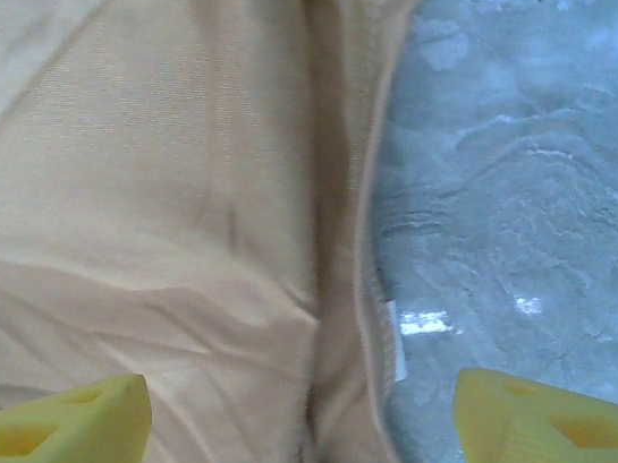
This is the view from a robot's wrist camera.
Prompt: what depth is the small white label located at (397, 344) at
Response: 13.7 centimeters.

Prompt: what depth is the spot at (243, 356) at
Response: 14.5 centimeters.

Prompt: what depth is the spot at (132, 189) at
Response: 13.5 centimeters.

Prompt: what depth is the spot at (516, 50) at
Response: 11.1 centimeters.

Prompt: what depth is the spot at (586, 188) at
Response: 11.8 centimeters.

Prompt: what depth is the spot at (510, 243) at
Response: 12.4 centimeters.

